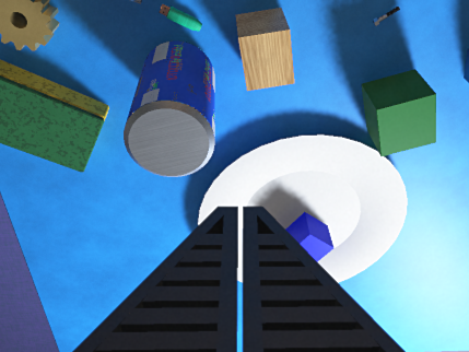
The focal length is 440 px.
- Could you tell me how far to the left or right the block at (400, 112) is from the fingers? No need to be exact. Don't use digits.
- Fourteen centimetres right.
- Does the extended centerline of the gripper come within 3 centimetres of the block at (266, 48)? Write 1 for yes and 0 for no.
- 0
- Is the fingertip distance to pixel (88, 45) shorter than 70 centimetres? Write 1 for yes and 0 for no.
- 1
- Does the plug sit on the left-hand side of the gripper in this picture? Write 1 for yes and 0 for no.
- 1
- Estimate how far the can sits to the left or right of the gripper tips. No need to be exact. Don't use digits.
- Five centimetres left.
- What side-to-side motion aligns the claw with the gear? No need to be exact. Don't use digits.
- Eighteen centimetres left.
- I need to line up with the sponge at (36, 116). How far sideways? No need to be exact. Don't use digits.
- Nineteen centimetres left.
- How far must I push the gripper forward so the fingertips line up with the can? No need to be exact. Don't use digits.
- Twenty centimetres.
